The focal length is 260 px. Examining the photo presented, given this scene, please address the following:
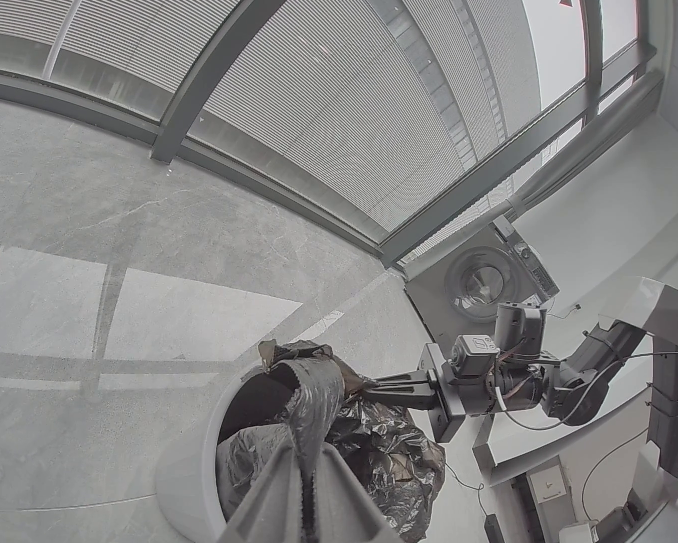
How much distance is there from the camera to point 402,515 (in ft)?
0.456

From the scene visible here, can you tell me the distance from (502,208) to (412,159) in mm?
828

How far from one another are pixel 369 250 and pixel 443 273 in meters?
0.499

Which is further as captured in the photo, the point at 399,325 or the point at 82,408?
the point at 399,325

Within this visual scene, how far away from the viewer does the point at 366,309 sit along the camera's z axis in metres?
1.103

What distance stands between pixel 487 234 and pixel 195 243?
5.187ft

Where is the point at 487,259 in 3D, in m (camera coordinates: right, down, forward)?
(0.897, -0.089, 1.491)

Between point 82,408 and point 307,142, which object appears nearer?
point 82,408

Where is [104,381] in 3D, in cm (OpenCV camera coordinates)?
(-32.9, 14.7, 25.4)

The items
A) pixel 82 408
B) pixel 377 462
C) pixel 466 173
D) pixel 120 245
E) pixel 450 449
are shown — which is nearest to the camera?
pixel 377 462

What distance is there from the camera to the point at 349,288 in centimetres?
110.6

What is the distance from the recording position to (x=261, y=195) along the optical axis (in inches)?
40.10

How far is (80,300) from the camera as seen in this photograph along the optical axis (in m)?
0.287

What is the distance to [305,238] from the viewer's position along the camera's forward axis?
3.498 feet

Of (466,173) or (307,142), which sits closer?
(307,142)

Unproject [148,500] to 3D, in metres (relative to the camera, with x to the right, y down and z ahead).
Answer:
(-0.241, 0.292, 0.198)

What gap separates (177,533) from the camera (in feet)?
0.636

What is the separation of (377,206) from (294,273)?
84.7 cm

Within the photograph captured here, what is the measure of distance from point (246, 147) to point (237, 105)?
0.172 meters

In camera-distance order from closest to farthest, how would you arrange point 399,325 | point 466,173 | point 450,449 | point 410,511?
point 410,511 < point 450,449 < point 399,325 < point 466,173

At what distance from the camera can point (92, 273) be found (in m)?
0.327

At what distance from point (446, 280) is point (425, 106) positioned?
39.73 inches

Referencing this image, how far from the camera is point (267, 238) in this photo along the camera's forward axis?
2.762 ft
